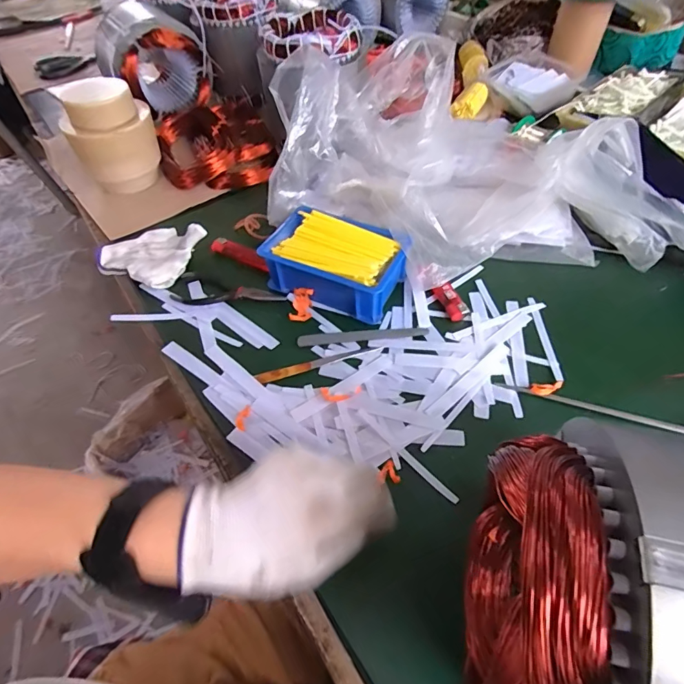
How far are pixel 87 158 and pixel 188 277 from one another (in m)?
0.25

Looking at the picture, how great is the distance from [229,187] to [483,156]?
370 millimetres

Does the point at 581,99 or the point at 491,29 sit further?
the point at 491,29

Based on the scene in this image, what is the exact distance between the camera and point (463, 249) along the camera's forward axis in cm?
49.6

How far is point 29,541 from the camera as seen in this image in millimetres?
263

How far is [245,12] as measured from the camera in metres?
0.74

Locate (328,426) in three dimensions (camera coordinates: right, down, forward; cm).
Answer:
(-1.2, 7.5, 39.4)

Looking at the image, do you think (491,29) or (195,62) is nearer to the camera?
(195,62)

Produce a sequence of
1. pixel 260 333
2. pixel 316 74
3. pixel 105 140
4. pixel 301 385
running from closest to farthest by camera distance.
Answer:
pixel 301 385, pixel 260 333, pixel 316 74, pixel 105 140

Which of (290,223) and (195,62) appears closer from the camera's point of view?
(290,223)

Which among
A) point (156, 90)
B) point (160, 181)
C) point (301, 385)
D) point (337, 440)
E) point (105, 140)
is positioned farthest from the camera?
point (156, 90)

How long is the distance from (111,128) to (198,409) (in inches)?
16.52

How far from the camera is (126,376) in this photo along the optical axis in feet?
4.69

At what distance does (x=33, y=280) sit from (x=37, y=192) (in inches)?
27.88

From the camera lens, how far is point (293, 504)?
25.2cm

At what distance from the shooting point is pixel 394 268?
44.7 cm

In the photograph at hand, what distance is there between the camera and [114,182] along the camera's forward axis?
63.4 centimetres

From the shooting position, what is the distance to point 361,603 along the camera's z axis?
0.31m

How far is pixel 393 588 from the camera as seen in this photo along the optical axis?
30.7cm

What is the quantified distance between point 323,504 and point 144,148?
58.4cm

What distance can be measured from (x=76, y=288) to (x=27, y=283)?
0.21m

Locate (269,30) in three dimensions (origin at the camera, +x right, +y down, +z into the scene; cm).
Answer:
(-10.2, -44.1, 61.7)

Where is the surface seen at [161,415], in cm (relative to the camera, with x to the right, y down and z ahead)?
(-44.9, 18.3, 109.3)
